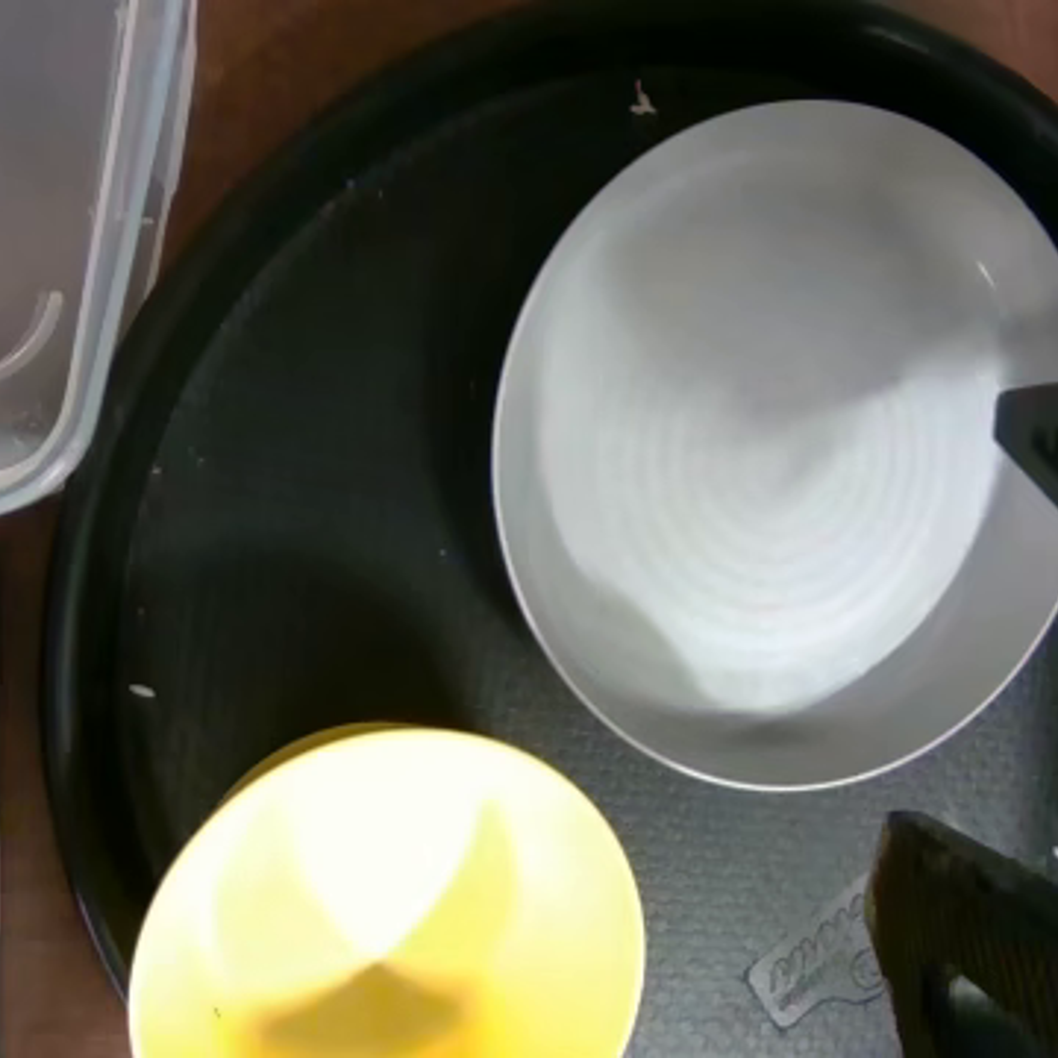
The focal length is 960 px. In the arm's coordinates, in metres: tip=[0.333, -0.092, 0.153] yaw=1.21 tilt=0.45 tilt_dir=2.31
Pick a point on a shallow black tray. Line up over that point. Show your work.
Shallow black tray: at (283, 589)
Going straight down, the gripper lands at: (279, 624)
Error right in the image: about 0.001 m
Error up in the image: about 0.010 m
Image right, in the arm's axes = (cos(yaw), sin(yaw)) = (cos(1.21), sin(1.21)) = (0.353, 0.936)
Image up, in the arm's axes = (-sin(yaw), cos(yaw)) = (-0.936, 0.353)
Move = error right * image right + error up * image up = 0.001 * (0.353, 0.936) + 0.010 * (-0.936, 0.353) = (-0.009, 0.004) m
Target = tip + move = (0.333, -0.092) + (-0.009, 0.004) = (0.324, -0.088) m
Distance to move = sqrt((-0.009)^2 + 0.004^2) = 0.010 m
Lined up already (within 0.02 m)? 0.010 < 0.02, so yes
